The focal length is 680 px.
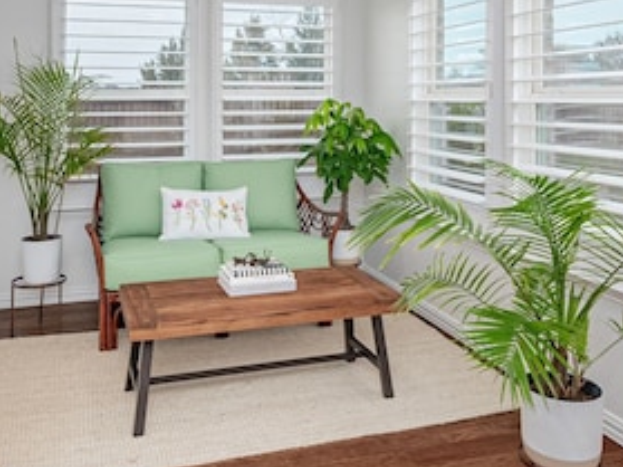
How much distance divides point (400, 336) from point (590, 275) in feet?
4.74

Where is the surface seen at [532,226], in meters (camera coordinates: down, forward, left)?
(-0.03, 2.46, -0.78)

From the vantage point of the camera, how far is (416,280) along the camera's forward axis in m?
2.73

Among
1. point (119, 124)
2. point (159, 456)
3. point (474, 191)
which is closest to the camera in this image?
point (159, 456)

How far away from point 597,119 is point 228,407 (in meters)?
2.12

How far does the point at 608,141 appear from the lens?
9.75 ft

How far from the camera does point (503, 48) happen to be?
3.60 meters

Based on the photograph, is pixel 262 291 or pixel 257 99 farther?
pixel 257 99

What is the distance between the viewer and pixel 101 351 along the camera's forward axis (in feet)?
12.9

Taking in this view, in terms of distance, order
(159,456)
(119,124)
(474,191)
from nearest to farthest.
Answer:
(159,456)
(474,191)
(119,124)

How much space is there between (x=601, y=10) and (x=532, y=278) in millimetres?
1330

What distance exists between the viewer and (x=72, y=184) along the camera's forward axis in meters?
4.76

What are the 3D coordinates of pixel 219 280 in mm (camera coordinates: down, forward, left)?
(224, 3524, 468)

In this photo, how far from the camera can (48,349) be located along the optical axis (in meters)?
3.96

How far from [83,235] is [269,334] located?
1646mm

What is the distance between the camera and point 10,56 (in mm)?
4531

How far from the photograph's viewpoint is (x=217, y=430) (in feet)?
10.1

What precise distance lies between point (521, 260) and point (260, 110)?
2961 millimetres

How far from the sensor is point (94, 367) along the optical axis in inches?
146

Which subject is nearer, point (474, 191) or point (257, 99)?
point (474, 191)

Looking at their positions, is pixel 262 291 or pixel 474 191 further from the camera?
pixel 474 191

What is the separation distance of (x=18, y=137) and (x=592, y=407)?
3.55 metres

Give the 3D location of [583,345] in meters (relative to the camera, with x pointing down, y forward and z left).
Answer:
(0.35, 2.30, -0.88)
